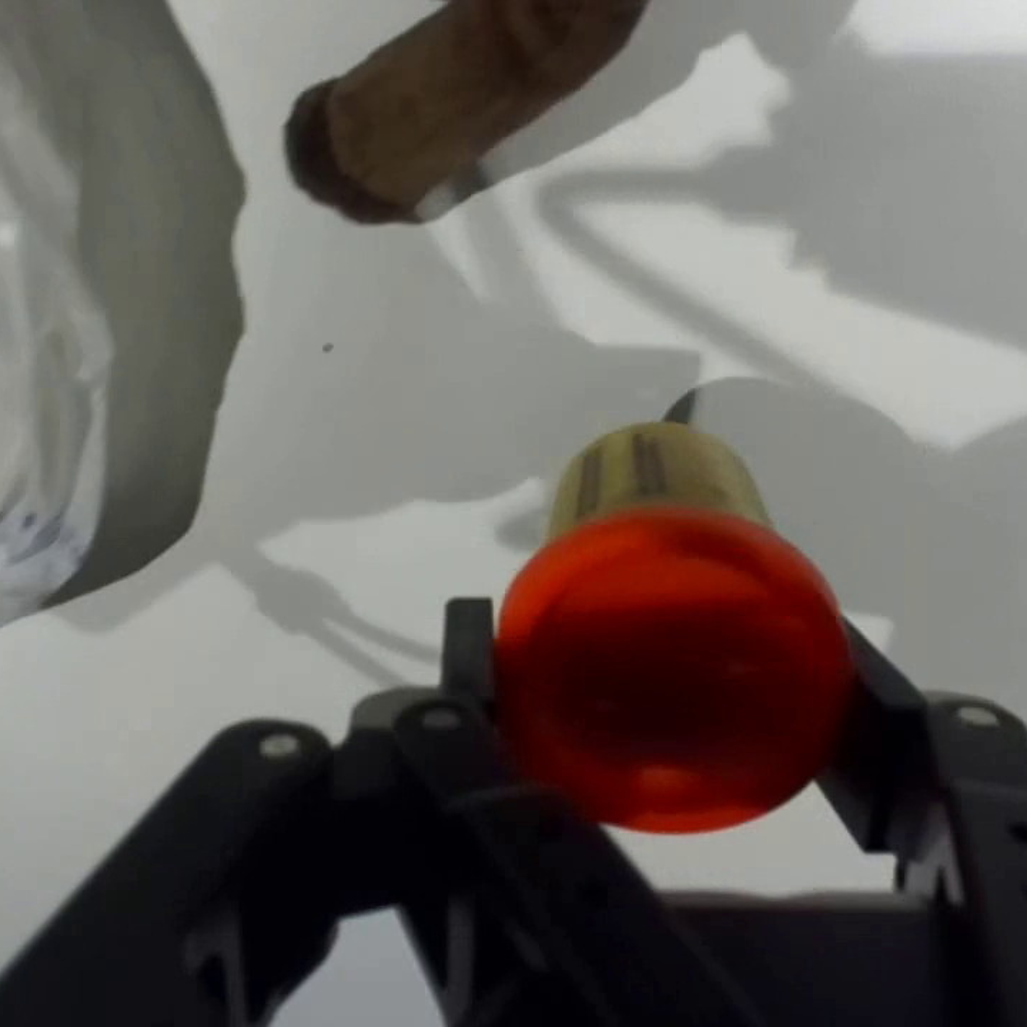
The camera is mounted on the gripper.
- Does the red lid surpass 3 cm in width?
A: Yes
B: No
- A
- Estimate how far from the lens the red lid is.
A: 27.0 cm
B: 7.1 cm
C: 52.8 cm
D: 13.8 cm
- D
